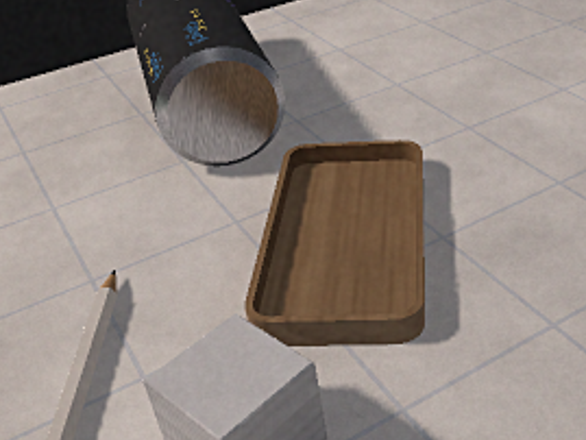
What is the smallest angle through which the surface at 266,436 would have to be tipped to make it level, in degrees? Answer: 90
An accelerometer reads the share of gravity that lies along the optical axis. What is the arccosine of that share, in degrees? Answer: 55
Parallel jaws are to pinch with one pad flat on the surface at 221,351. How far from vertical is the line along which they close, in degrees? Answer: 0
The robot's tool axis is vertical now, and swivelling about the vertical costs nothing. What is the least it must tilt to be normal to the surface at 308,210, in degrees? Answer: 0
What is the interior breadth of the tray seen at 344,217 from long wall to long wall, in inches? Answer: 2.0
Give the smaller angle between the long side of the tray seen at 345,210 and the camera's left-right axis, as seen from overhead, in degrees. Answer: 83
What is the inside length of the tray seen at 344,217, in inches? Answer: 4.0
